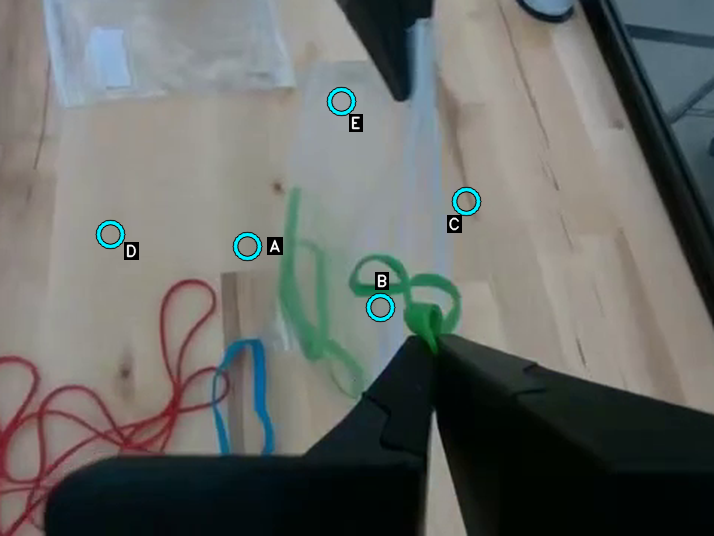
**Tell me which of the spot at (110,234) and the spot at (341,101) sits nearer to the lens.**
The spot at (110,234)

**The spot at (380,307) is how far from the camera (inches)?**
Roughly 11.9 inches

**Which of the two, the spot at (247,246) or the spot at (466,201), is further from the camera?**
The spot at (466,201)

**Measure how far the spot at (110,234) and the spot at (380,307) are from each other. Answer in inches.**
Roughly 6.5 inches

